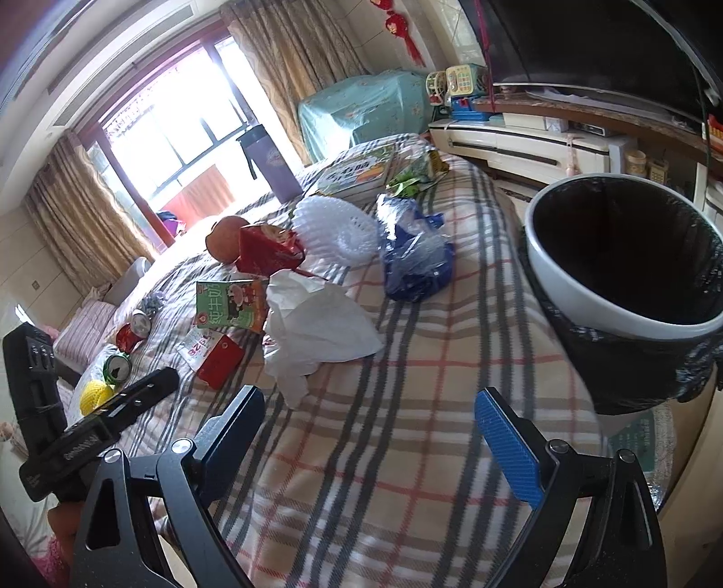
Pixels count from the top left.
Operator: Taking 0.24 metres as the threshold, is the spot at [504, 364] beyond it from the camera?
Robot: No.
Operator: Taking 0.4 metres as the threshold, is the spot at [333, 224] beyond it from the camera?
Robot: No.
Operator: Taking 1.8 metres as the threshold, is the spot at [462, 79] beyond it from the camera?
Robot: No.
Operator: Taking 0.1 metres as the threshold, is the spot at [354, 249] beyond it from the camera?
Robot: Yes.
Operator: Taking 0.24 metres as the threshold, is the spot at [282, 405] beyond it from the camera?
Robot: No.
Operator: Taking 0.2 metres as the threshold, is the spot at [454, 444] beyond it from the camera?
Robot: No.
